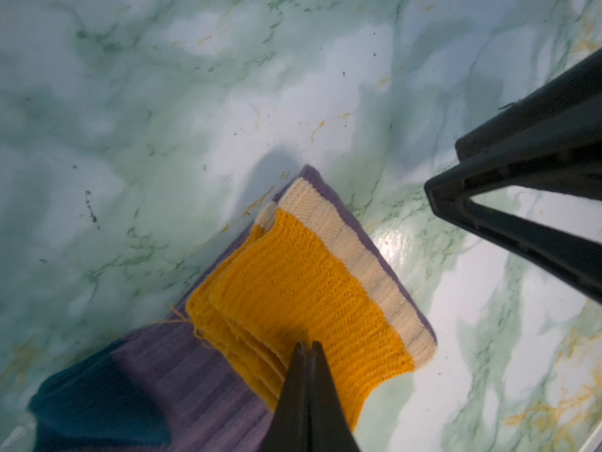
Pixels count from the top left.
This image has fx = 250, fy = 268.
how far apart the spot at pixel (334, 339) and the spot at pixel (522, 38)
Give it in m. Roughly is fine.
approx. 0.17m
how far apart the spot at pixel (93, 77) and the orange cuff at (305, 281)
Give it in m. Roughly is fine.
approx. 0.11m
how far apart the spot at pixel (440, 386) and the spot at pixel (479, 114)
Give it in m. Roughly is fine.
approx. 0.14m
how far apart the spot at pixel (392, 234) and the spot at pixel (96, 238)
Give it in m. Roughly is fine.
approx. 0.13m
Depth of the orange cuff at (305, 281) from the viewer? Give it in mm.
approx. 98mm
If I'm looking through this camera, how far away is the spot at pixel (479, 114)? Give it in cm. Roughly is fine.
approx. 13cm
